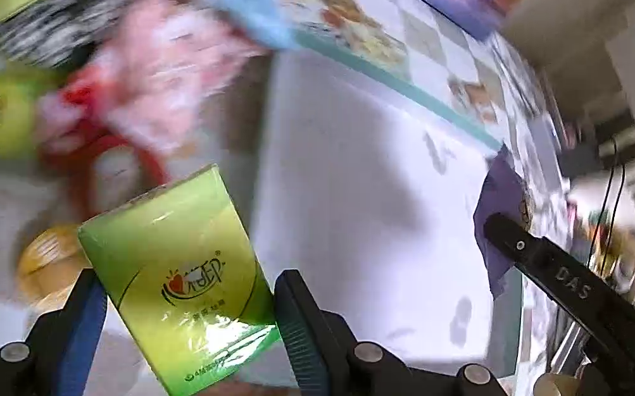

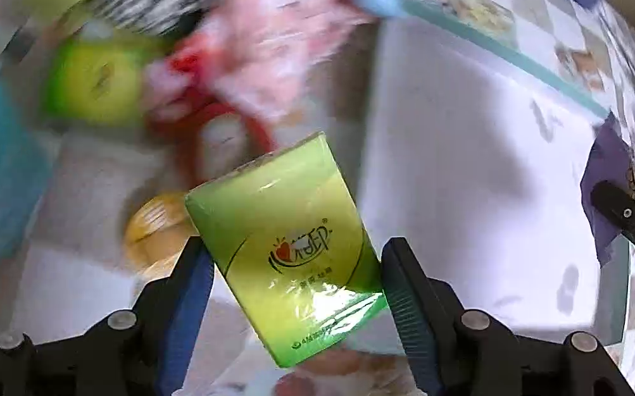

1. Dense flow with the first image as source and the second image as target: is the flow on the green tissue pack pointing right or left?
Right
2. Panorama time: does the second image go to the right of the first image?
No
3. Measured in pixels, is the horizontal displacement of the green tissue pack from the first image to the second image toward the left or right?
Right
